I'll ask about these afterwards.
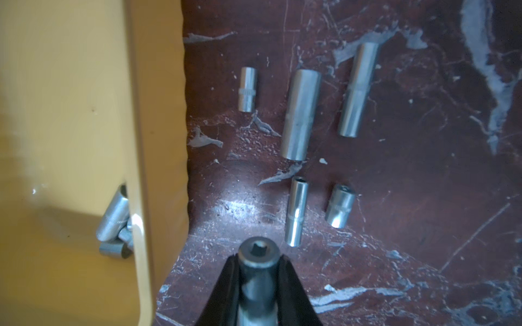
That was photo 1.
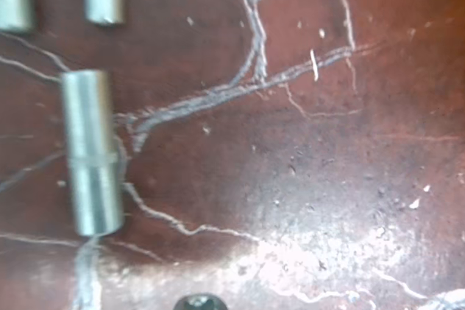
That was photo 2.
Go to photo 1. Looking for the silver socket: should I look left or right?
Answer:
right
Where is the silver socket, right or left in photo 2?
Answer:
left
